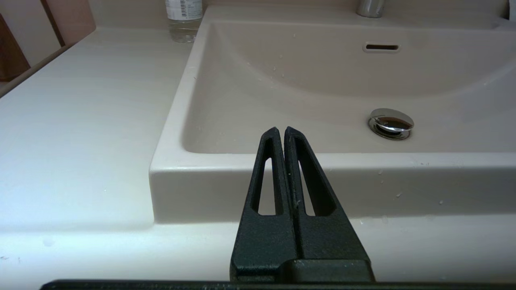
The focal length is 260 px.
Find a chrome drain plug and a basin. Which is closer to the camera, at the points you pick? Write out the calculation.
Chrome drain plug: at (391, 124), depth ≈ 42.5 cm
Basin: at (298, 67), depth ≈ 47.5 cm
Comparison: 42.5 < 47.5
Closer: chrome drain plug
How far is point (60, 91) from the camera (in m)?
0.352
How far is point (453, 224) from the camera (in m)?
0.212
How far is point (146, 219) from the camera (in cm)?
21.1
